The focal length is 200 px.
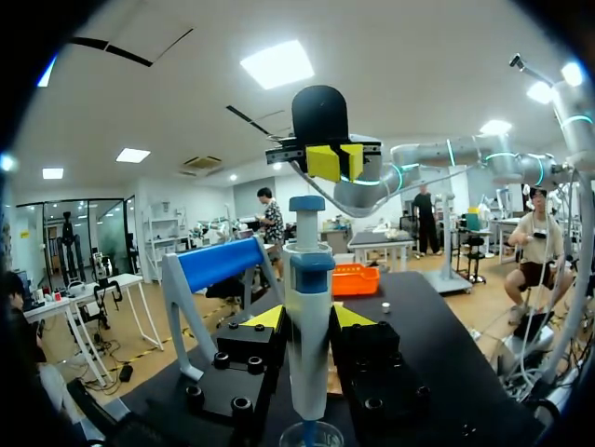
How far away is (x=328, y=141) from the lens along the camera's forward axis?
8.56 inches

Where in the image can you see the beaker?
(311, 434)

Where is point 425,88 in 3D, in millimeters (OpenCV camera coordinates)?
(1652, -1831, 1728)

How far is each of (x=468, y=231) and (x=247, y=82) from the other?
3.307 meters

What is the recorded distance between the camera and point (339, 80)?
6.093ft

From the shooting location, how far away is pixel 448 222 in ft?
6.591

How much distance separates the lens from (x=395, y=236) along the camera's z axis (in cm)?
190.4

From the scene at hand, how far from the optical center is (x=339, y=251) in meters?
4.128

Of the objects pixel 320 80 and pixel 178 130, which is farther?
pixel 178 130

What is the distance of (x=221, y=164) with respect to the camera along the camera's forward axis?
14.362ft

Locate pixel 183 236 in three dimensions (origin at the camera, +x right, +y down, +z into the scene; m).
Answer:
(-2.950, 0.293, 4.521)

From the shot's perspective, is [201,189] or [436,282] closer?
[436,282]

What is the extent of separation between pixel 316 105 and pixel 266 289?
9.729ft

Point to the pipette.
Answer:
(306, 326)

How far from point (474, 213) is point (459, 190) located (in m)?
3.581

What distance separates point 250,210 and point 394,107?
5014 millimetres

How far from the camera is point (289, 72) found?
1.589m

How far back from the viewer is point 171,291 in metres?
0.257

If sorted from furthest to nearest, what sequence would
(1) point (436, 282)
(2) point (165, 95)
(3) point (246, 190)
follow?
(3) point (246, 190), (1) point (436, 282), (2) point (165, 95)
